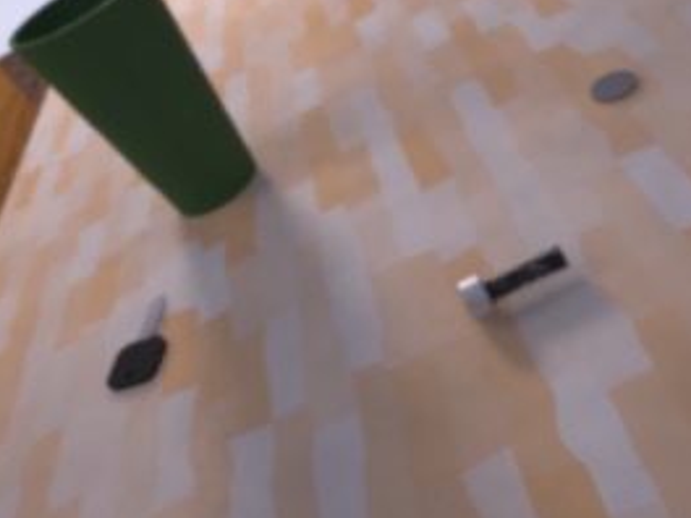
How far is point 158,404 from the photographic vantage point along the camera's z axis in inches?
13.09

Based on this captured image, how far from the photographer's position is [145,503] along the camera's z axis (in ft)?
0.966

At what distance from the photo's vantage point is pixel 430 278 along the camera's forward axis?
1.004ft

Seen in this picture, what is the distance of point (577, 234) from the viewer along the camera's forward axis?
0.931ft

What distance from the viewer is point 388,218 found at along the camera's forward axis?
34.8cm

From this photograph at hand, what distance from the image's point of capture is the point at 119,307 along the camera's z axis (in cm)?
40.3

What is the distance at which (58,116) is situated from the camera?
0.658 metres

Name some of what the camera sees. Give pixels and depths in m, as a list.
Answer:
- coin (613, 87): 0.334 m
- key (140, 354): 0.359 m
- bolt (509, 283): 0.268 m
- cup (140, 85): 0.378 m
